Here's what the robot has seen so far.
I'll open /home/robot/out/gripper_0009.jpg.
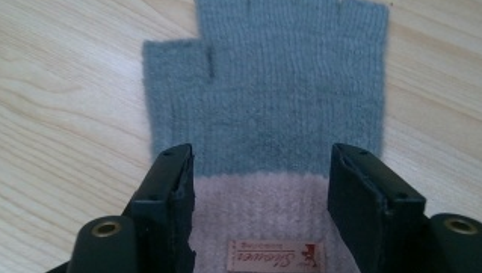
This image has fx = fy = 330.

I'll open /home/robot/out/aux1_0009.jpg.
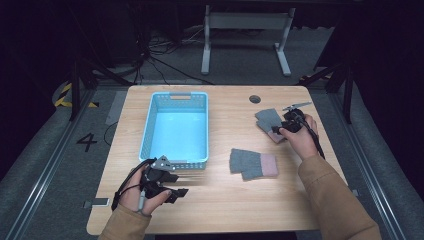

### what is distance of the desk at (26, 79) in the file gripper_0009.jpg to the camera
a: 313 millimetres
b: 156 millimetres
b

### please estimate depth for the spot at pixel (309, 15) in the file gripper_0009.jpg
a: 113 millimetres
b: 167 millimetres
b

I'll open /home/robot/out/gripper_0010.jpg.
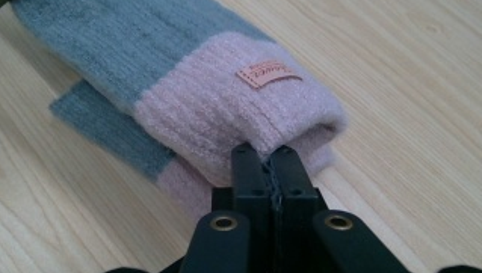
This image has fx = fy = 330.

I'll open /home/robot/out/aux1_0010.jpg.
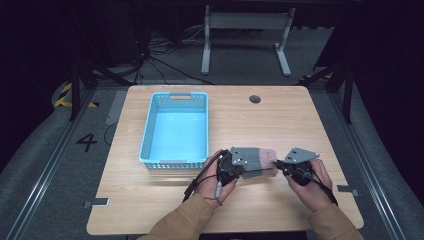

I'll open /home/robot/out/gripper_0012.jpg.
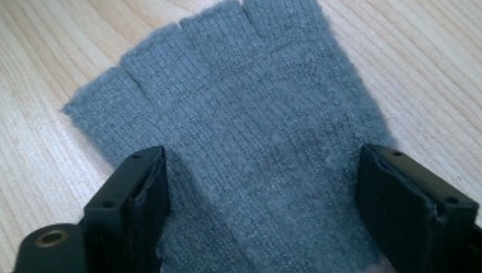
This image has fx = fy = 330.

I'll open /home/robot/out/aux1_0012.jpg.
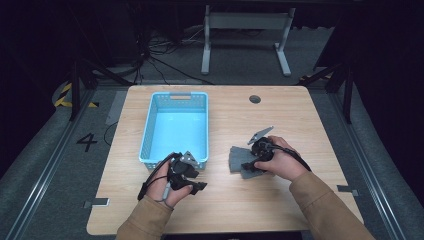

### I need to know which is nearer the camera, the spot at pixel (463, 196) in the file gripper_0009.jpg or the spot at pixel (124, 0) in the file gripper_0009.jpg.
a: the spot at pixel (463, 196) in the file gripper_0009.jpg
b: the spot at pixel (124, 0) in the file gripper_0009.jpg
a

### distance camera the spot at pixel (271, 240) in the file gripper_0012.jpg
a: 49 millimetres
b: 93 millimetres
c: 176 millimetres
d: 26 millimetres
b

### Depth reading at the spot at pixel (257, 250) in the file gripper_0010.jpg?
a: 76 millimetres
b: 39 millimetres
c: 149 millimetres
a

